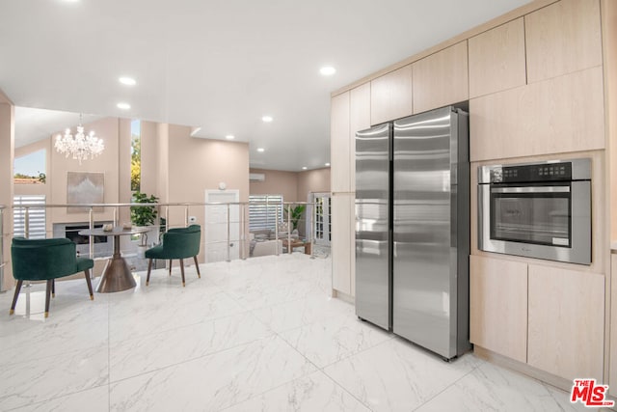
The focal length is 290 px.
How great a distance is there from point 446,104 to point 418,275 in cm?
134

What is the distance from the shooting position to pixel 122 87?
3.32 metres

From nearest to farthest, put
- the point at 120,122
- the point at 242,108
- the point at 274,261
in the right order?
the point at 242,108 → the point at 274,261 → the point at 120,122

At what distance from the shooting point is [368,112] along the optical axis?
2.94 meters

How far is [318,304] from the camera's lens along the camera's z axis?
126 inches

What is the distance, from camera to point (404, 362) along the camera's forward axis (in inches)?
82.1

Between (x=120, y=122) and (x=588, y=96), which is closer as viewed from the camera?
(x=588, y=96)

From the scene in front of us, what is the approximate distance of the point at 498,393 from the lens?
175cm

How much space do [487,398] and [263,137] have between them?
5.49 metres

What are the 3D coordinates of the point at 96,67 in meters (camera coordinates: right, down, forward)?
(-2.02, -1.32, 2.81)

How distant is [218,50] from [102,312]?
2.76 meters

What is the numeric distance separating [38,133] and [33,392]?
787 cm

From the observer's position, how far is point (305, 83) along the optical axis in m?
3.20

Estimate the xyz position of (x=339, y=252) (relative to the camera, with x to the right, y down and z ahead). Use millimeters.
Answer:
(349, 515, 3281)

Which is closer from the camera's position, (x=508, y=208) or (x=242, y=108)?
(x=508, y=208)

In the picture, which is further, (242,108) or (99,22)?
(242,108)

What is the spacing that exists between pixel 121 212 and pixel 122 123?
2631 mm

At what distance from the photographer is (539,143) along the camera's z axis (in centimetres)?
182

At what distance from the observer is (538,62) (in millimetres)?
1832

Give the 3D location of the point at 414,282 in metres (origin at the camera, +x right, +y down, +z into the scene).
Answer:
(0.81, 0.58, 2.25)

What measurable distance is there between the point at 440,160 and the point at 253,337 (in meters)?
2.01

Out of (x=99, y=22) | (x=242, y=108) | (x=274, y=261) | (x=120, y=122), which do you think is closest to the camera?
(x=99, y=22)

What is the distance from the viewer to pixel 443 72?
2.32 metres
